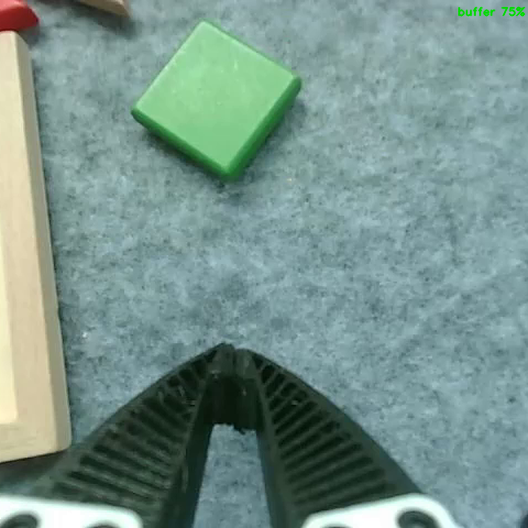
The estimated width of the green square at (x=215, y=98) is 0.036 m.
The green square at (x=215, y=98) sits 0.139 m from the camera.
